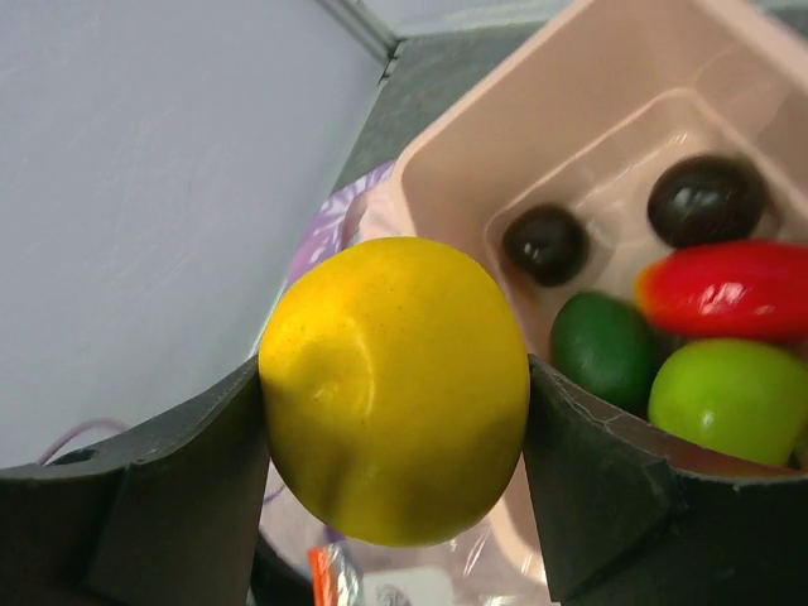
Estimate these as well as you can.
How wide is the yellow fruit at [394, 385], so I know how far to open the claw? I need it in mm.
64 mm
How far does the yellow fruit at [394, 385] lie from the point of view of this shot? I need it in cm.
10.5 cm
